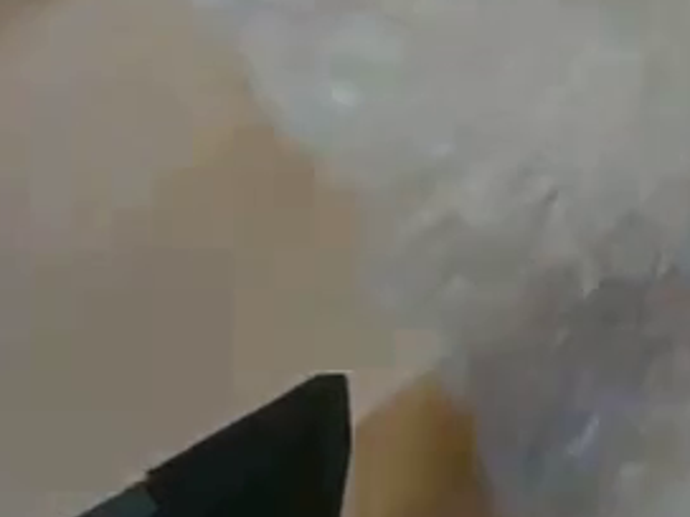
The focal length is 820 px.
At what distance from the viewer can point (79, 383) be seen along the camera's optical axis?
0.126 m

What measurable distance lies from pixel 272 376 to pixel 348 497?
2.3 cm

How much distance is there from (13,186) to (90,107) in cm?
1.5

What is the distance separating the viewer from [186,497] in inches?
2.85

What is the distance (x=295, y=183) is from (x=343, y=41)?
0.072 feet

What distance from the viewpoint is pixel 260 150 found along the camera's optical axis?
0.123 meters

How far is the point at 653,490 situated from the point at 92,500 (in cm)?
9.0

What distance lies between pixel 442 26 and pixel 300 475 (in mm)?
70

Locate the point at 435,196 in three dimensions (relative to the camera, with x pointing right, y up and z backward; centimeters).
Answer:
(1.4, 0.9, -12.6)

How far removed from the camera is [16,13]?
0.392 feet

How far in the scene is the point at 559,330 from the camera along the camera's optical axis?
5.13 inches

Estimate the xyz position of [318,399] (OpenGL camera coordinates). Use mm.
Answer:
(-3, -16, -96)

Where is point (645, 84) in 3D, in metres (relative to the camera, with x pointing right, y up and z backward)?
(0.048, 0.028, -0.126)

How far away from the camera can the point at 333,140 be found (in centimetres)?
12.3

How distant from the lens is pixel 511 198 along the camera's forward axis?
0.416 feet

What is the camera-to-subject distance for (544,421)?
0.132 meters

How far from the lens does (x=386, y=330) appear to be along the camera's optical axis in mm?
128
